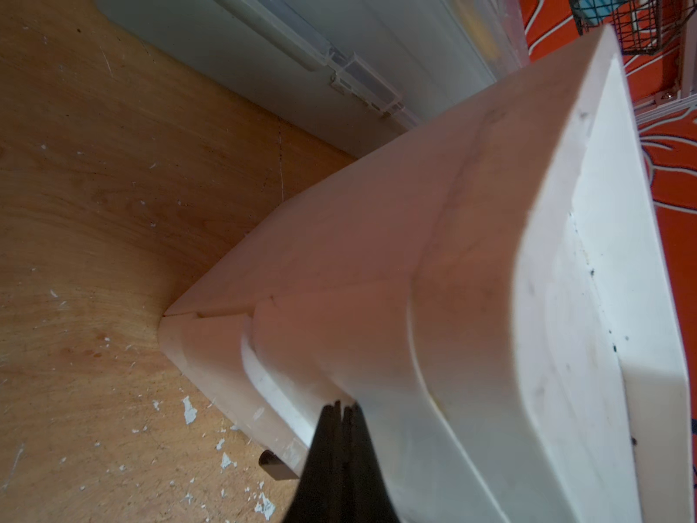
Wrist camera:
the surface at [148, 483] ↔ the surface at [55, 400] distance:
8 cm
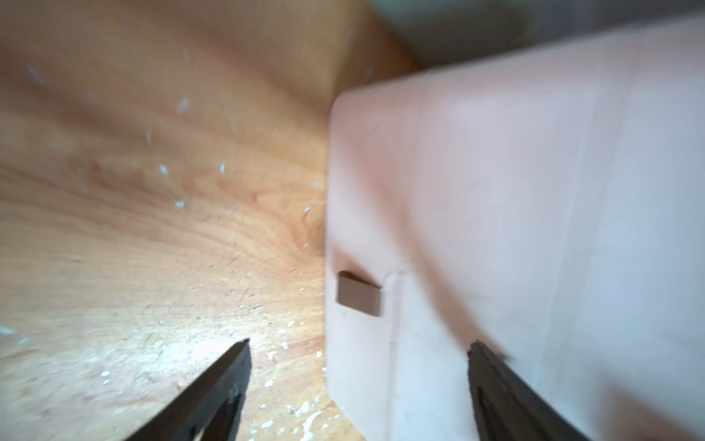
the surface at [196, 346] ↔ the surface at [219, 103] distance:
13 cm
